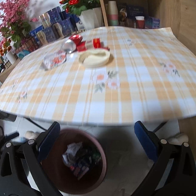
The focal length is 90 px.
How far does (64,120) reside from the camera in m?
0.164

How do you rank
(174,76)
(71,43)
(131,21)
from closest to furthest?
(174,76), (71,43), (131,21)

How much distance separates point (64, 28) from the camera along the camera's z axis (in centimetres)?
64.0

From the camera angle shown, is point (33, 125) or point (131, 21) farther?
point (33, 125)

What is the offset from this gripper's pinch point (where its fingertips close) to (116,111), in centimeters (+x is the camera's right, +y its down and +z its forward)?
(3.2, -1.2, 2.7)

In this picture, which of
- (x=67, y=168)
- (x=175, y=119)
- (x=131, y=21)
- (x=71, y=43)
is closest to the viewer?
(x=175, y=119)

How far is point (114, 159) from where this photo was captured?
1.625ft

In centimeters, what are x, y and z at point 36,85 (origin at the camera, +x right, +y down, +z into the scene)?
(-20.1, -4.1, 25.3)

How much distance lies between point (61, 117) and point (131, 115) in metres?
0.128

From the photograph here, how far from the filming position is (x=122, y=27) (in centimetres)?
44.1

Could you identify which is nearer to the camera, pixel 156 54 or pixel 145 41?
pixel 156 54

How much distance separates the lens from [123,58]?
243 mm

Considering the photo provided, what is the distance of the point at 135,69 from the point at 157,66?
7.2cm

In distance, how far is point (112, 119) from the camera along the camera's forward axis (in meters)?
0.150

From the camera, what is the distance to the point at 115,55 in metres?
0.258

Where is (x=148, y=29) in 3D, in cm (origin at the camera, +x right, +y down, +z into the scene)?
(37.3, -50.5, 46.6)

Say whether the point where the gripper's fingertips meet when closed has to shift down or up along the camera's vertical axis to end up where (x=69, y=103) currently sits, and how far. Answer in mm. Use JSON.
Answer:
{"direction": "up", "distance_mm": 22}

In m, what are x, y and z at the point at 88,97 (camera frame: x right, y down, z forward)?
(-0.020, -0.001, 0.186)

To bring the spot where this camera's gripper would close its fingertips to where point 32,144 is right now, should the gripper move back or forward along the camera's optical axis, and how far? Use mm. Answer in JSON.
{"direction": "back", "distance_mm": 72}

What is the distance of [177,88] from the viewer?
15.4 centimetres

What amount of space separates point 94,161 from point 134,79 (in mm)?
389

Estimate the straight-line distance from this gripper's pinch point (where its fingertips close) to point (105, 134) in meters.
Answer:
0.527

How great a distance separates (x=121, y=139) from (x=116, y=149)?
7.5 centimetres

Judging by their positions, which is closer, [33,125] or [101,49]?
[101,49]

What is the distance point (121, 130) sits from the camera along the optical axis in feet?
1.978

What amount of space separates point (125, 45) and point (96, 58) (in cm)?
13.0

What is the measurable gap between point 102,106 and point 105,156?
179 mm
